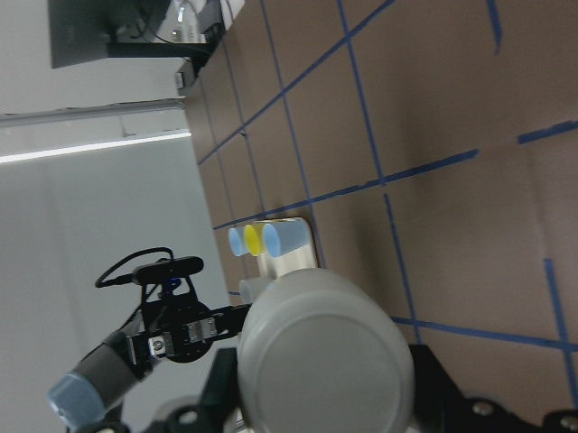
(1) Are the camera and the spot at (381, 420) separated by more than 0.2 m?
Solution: No
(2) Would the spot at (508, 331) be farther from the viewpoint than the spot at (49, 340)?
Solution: No
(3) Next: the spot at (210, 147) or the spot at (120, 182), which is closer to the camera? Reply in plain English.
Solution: In the comparison between the spot at (210, 147) and the spot at (120, 182), the closer to the camera is the spot at (210, 147).
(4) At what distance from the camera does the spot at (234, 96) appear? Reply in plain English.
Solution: The spot at (234, 96) is at a depth of 1.11 m.
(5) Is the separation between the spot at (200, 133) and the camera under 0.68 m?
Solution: No
